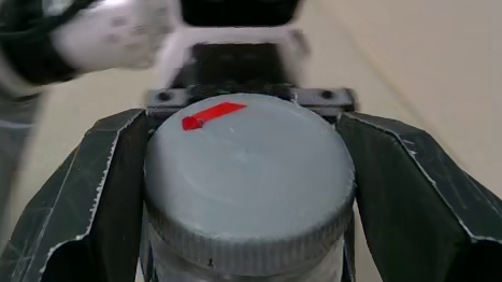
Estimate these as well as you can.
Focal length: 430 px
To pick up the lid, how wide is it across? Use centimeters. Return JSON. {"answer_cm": 4.2}
